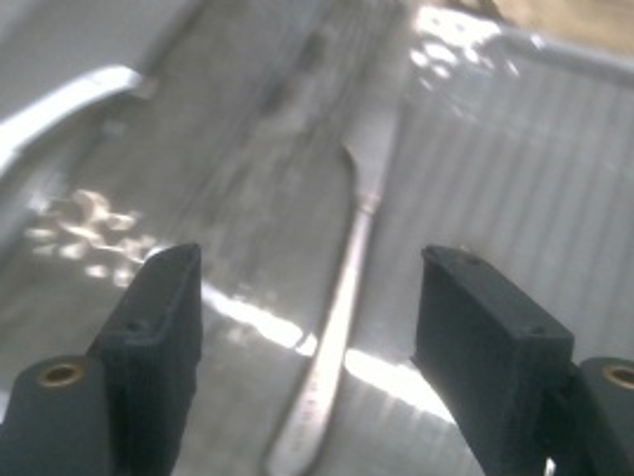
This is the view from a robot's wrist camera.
the spot at column 10, row 339 or the spot at column 275, row 65 nearer to camera
Answer in JSON.

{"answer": "spot at column 10, row 339"}

Is there a metal knife in this image? Answer in JSON.

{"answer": true}

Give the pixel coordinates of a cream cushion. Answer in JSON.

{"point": null}

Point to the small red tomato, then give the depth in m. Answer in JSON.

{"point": null, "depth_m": null}

I'd like the distance from the camera to the spot at column 367, row 162. Answer in m. Answer in JSON.

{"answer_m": 0.233}

